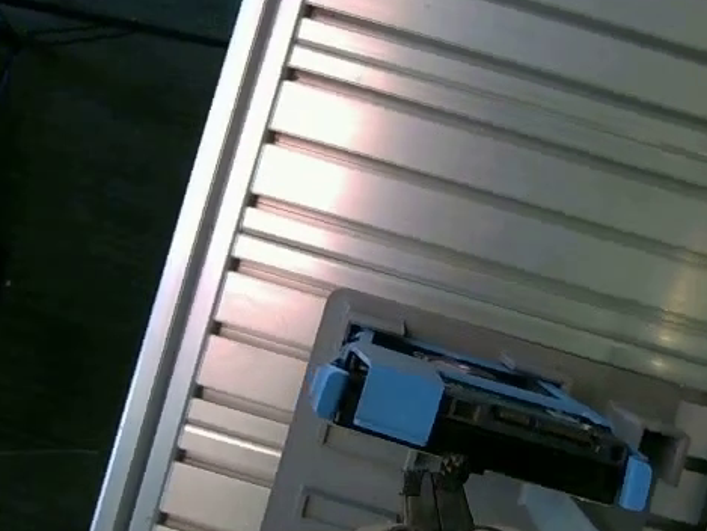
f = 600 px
The depth of the spot at column 481, row 316 is 352 mm.
The range from the camera to the spot at column 199, row 53 is 1199 mm.
In this image, the depth of the spot at column 683, row 424 is roughly 344 mm.
Seen from the camera, the spot at column 134, row 231 lies at a depth of 1203 mm.
The spot at column 339, row 279 has a depth from the camera of 358 mm.
The spot at column 3, row 521 lies at roughly 1225 mm from the camera.
